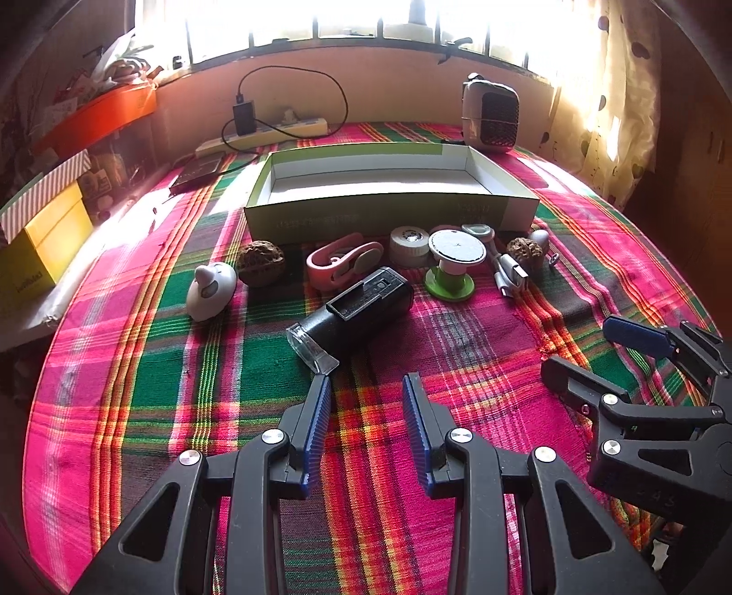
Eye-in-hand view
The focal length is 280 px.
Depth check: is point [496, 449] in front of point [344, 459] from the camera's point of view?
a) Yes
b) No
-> a
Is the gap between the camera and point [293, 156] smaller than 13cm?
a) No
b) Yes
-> a
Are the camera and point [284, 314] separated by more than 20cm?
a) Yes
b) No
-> b
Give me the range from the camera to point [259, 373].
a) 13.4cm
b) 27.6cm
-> a
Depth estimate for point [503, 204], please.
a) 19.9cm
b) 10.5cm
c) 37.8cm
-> a
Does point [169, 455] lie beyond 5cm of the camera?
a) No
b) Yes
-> b
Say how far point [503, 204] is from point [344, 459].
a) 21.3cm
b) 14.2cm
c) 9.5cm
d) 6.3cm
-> a
